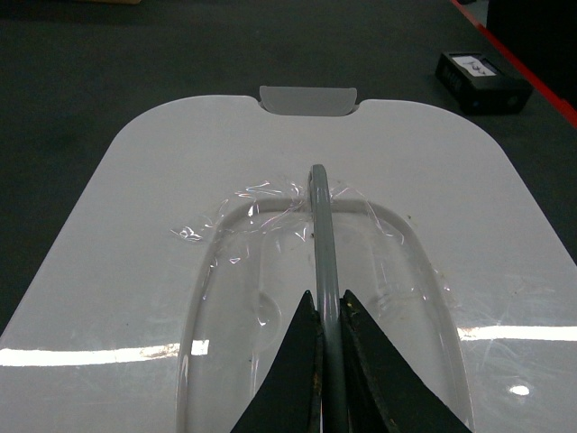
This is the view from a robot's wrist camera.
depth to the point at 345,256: 0.153 metres
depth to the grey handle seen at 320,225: 0.107 metres
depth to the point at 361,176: 0.186 metres
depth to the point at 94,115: 0.525 metres
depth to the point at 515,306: 0.140 metres
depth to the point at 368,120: 0.220 metres
